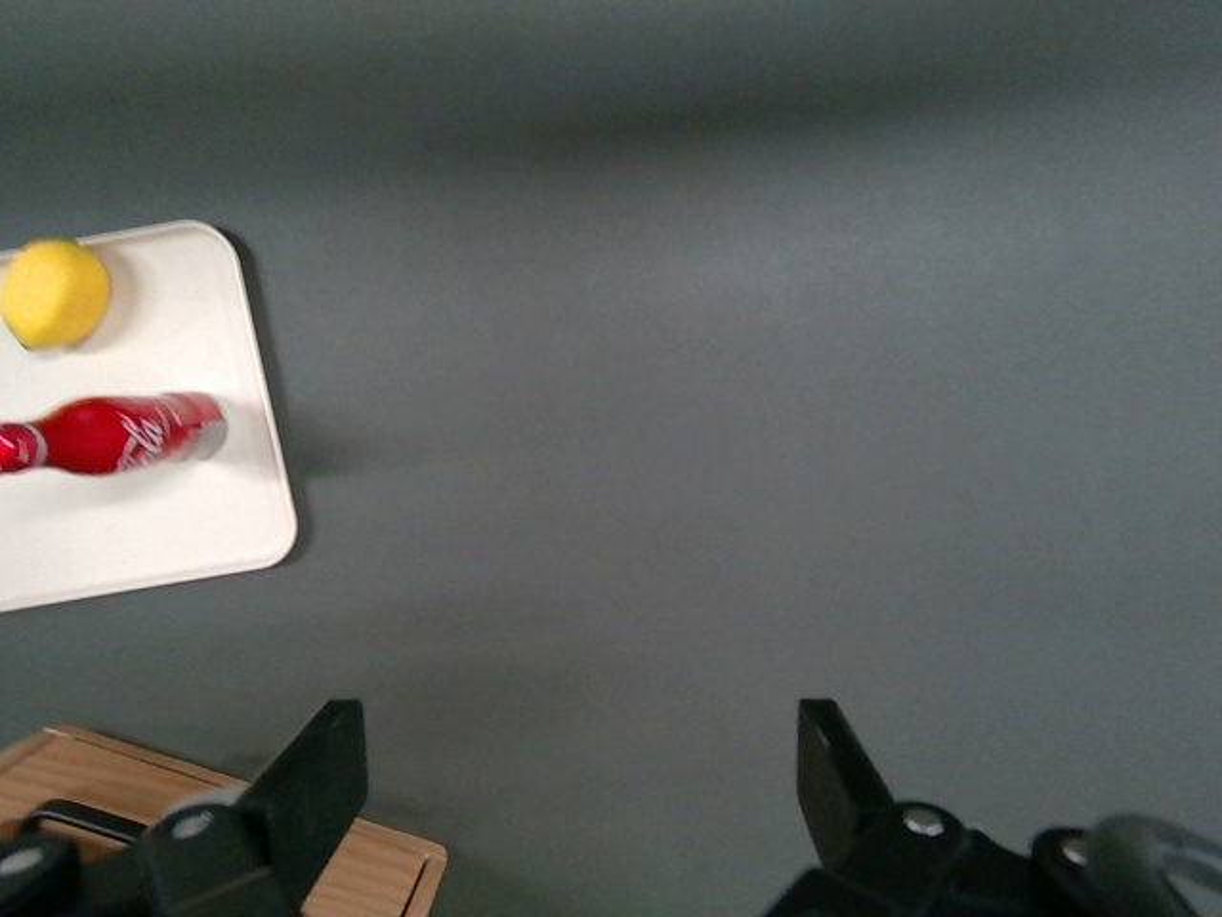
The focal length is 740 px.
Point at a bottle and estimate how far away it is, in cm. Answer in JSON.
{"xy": [119, 436], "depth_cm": 42.9}
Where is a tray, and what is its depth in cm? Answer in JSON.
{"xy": [184, 528], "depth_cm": 57.2}
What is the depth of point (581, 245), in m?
0.55
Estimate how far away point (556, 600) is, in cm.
57.9
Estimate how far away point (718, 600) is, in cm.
58.0
